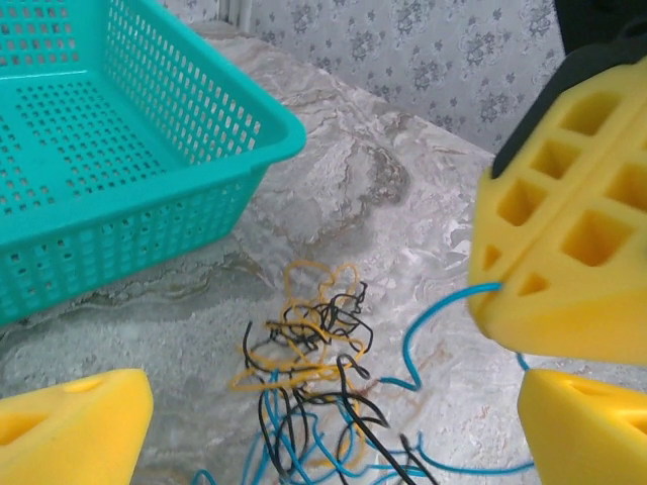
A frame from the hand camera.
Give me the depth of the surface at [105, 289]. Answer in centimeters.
roughly 26.5 centimeters

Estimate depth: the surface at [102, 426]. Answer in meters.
roughly 0.077 meters

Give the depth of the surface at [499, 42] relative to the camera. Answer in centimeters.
roughly 55.1 centimeters

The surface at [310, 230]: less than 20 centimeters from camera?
no

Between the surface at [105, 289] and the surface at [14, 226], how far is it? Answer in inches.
roughly 4.5 inches

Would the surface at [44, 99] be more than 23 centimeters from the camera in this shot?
yes

